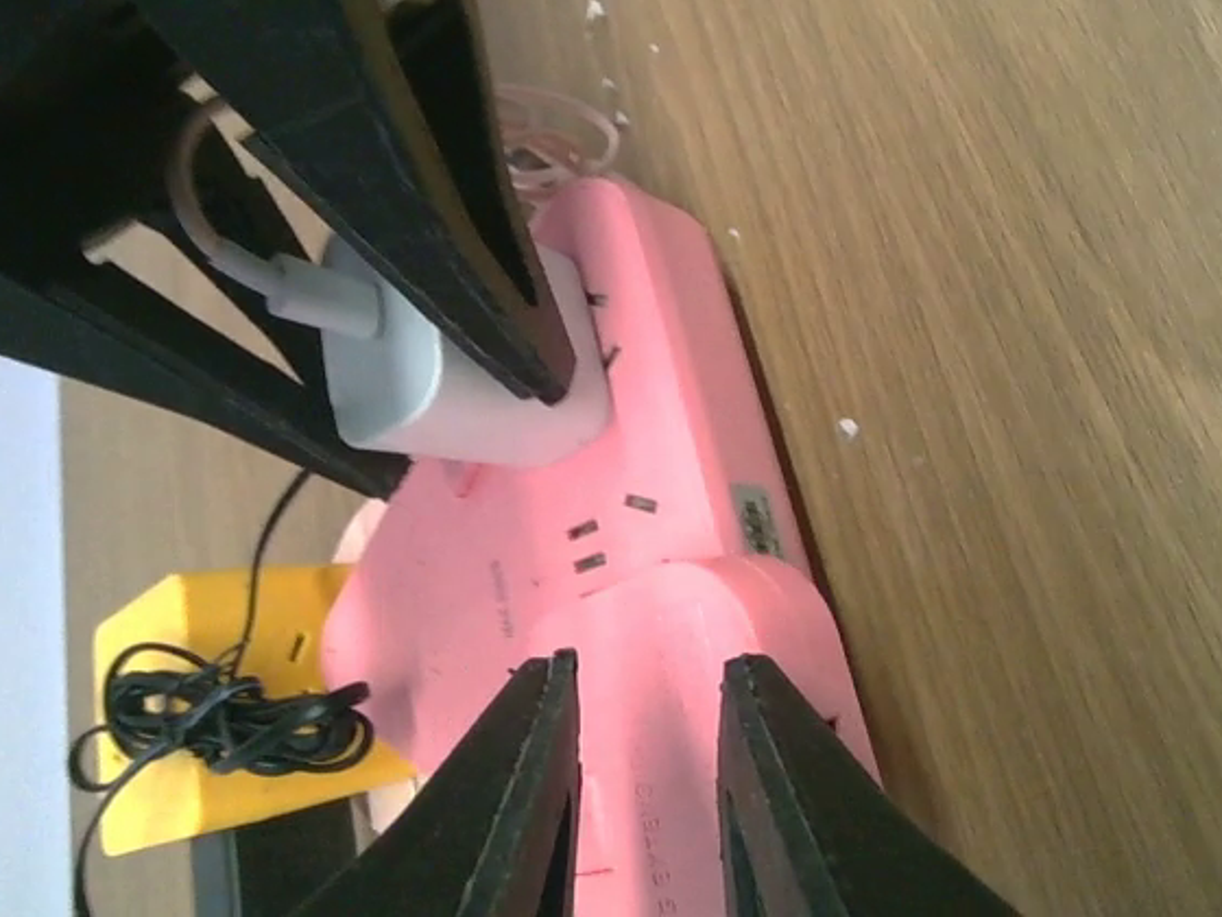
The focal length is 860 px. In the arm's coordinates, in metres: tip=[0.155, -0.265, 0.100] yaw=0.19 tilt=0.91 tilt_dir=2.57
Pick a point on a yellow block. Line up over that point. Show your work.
Yellow block: pixel (175, 798)
Going straight down, the gripper lands at: (975, 624)
Offset right in the image ≈ -0.145 m
Offset up in the image ≈ -0.040 m
Image right, in the arm's axes = (cos(yaw), sin(yaw)) = (cos(0.19), sin(0.19)) = (0.982, 0.189)
Image up, in the arm's axes = (-sin(yaw), cos(yaw)) = (-0.189, 0.982)
Move = offset right · image right + offset up · image up = -0.145 · (0.982, 0.189) + (-0.040) · (-0.189, 0.982) = (-0.135, -0.067) m
Target = tip + move = (0.155, -0.265) + (-0.135, -0.067) = (0.020, -0.332) m
Distance to move = √((-0.135)² + (-0.067)²) = 0.151 m
Lined up before the move (within 0.02 m)? 0.151 ≥ 0.02, so no
